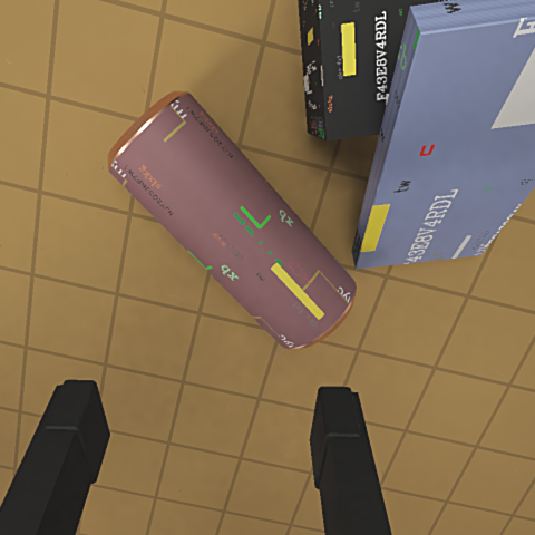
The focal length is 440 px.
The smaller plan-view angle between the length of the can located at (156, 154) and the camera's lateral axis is 49 degrees.
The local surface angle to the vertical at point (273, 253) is 70 degrees.
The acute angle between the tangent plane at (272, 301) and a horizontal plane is 16 degrees.
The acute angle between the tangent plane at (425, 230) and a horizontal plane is 43 degrees.
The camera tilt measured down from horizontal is 70 degrees.
